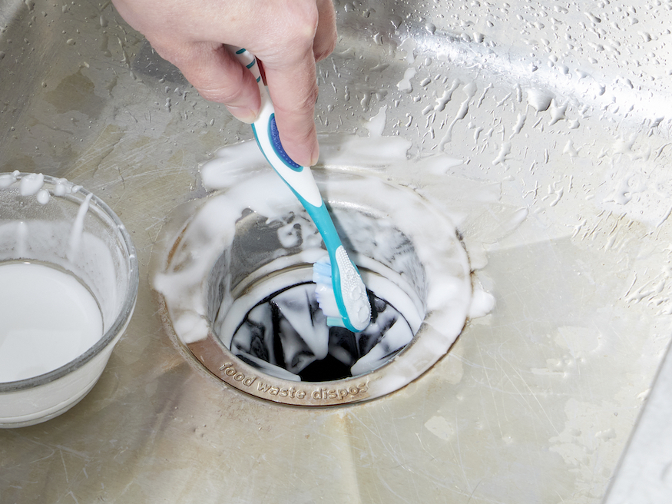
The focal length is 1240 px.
(1) How wide do my fingers need to spread to hold the sink drain?
[a] 11.0 in
[b] 4.7 in
[c] 3.1 in
[d] 7.2 in
Solution: b
(2) Find the distance between the sink drain and the camera.
[a] 32.6 in
[b] 54.5 in
[c] 19.5 in
Solution: c
(3) distance camera the blue rubber grip
[a] 16.9 in
[b] 8.8 in
[c] 4.6 in
[d] 32.4 in
Solution: a
